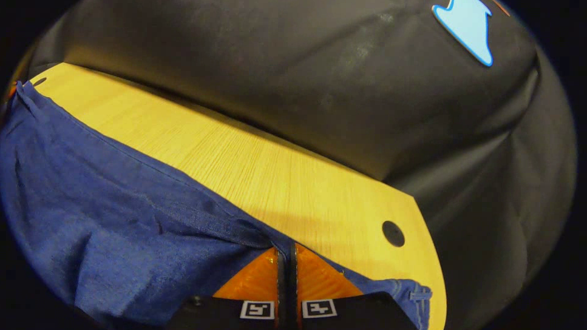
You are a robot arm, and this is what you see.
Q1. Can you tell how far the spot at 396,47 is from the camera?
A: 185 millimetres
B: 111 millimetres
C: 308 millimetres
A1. A

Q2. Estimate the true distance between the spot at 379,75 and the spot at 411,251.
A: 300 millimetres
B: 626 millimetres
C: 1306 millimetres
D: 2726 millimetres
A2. A

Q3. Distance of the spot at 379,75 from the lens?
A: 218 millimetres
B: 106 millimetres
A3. A

